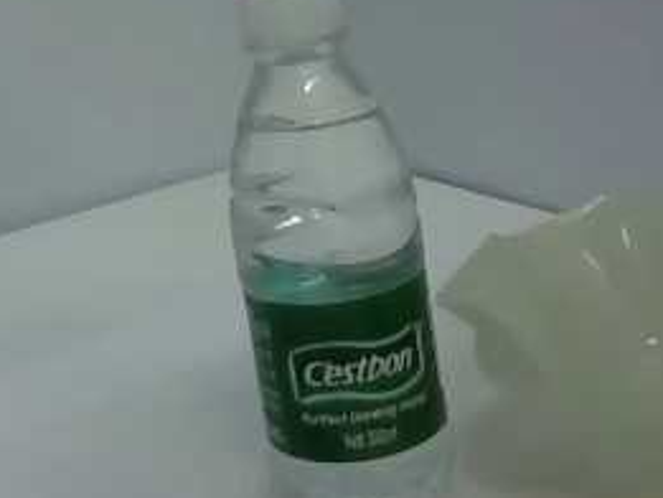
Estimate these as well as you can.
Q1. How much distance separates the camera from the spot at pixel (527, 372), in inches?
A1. Measured from the camera, the spot at pixel (527, 372) is 20.3 inches away.

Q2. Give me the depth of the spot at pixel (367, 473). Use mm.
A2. The z-distance from the camera to the spot at pixel (367, 473) is 493 millimetres.

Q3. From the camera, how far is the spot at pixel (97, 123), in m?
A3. In camera coordinates, the spot at pixel (97, 123) has a depth of 0.938 metres.

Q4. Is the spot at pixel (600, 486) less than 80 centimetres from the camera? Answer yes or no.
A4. yes

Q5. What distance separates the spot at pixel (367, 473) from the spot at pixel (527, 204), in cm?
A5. As the crow flies, the spot at pixel (367, 473) to the spot at pixel (527, 204) is 35.6 centimetres.

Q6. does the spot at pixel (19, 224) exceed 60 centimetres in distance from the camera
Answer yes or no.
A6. yes

